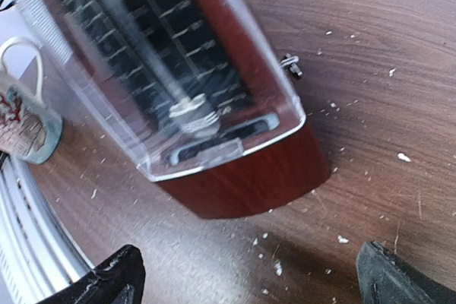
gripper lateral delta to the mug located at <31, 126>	left 24.7 cm
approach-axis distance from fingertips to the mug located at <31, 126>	14.1 cm
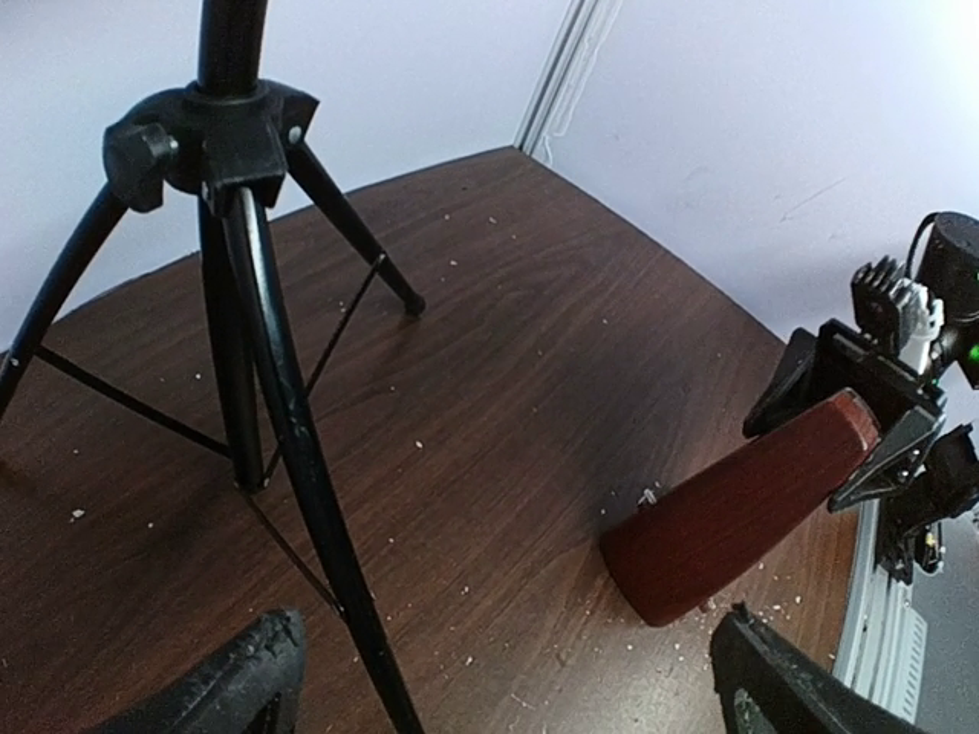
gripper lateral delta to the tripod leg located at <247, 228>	left 7.3 cm
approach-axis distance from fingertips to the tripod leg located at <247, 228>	6.8 cm
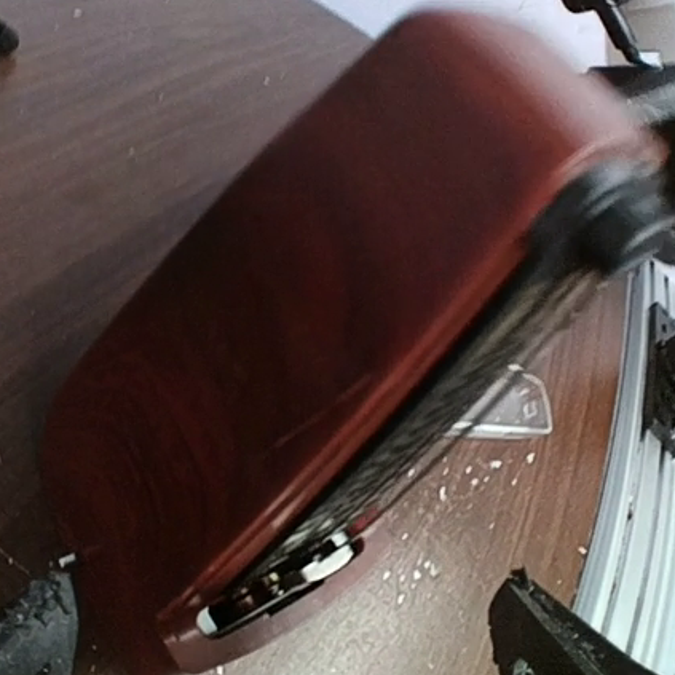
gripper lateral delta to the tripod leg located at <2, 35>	left 19.2 cm
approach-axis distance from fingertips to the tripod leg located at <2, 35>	28.3 cm
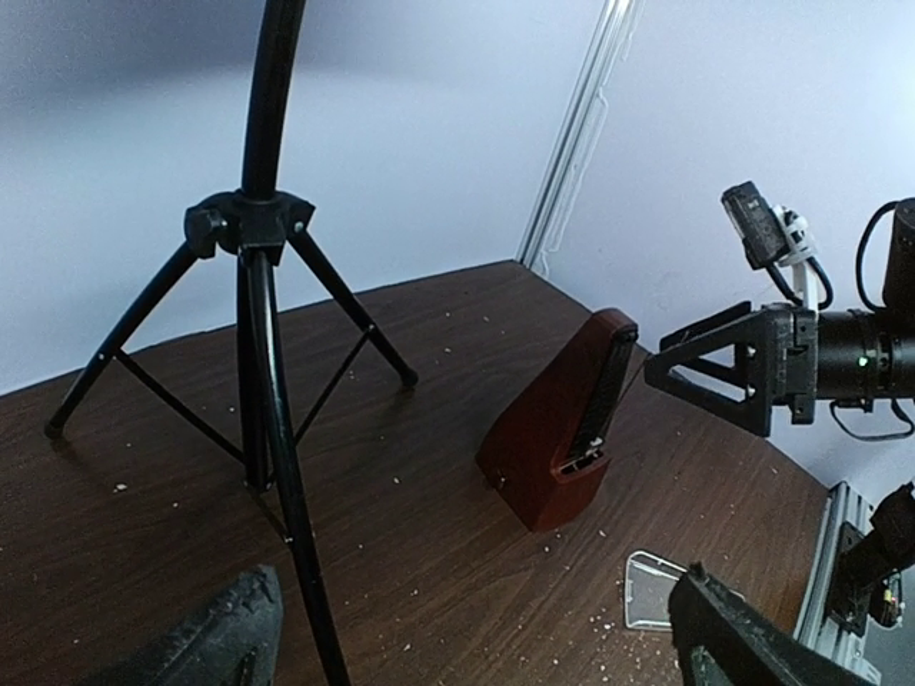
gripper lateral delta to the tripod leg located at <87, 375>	left 29.5 cm
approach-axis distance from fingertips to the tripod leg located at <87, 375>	18.6 cm
